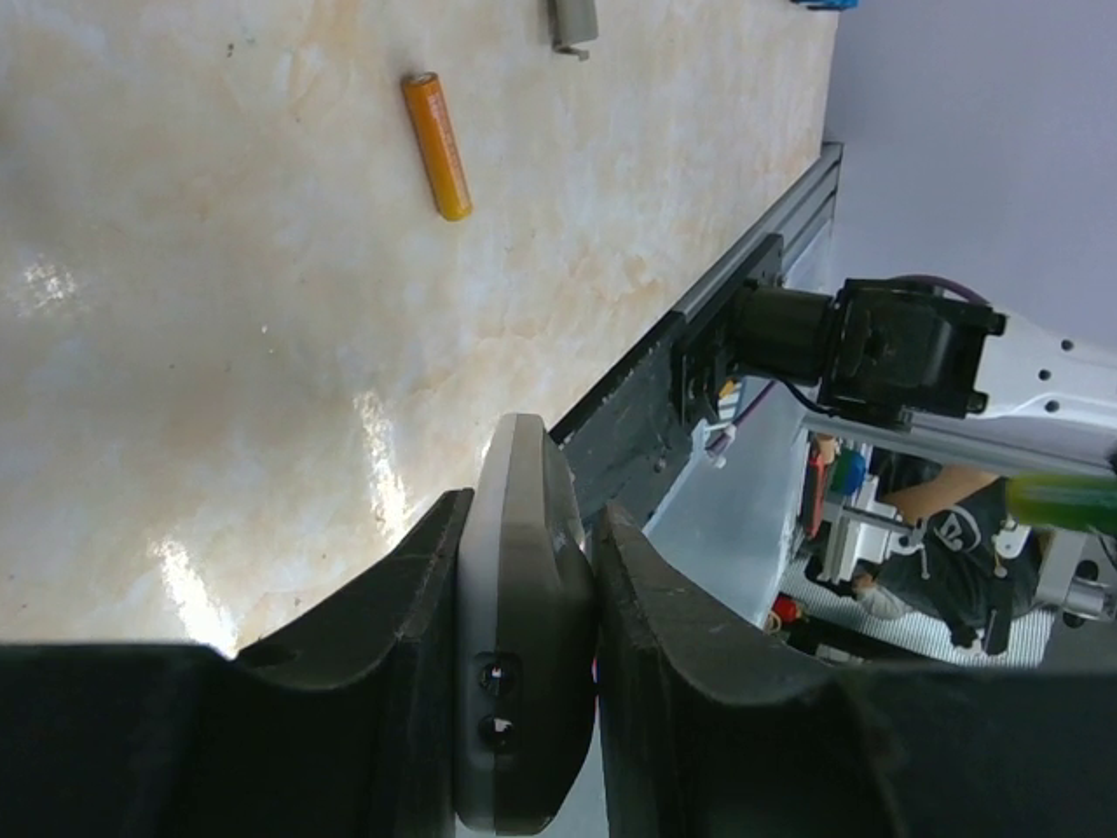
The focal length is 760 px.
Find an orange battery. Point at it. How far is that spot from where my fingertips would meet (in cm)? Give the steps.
Where the fingertips would meet: pixel (528, 517), depth ~ 14.9 cm
Orange battery: pixel (421, 86), depth ~ 20.8 cm
Ahead = object depth - fingertip depth = 20.8 - 14.9 = 5.9 cm
Right of the fingertips ~ -3.0 cm
Down from the fingertips ~ -11.1 cm
Straight-line distance = sqrt(ahead**2 + right**2 + down**2) = sqrt(5.9**2 + (-3.0)**2 + (-11.1)**2) = 12.9 cm
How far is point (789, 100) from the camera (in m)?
0.542
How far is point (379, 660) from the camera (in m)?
0.070
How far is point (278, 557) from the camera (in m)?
0.215
